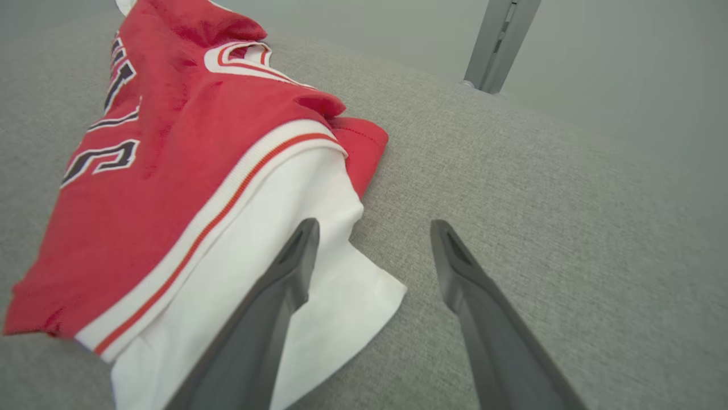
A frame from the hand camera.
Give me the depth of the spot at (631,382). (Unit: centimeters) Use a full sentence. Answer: The range from the camera to the spot at (631,382) is 11.7 cm.
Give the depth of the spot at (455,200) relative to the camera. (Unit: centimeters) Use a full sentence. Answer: The distance between the lens and the spot at (455,200) is 17.3 cm.
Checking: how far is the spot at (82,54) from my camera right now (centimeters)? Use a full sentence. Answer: The z-distance from the camera to the spot at (82,54) is 26.8 cm.
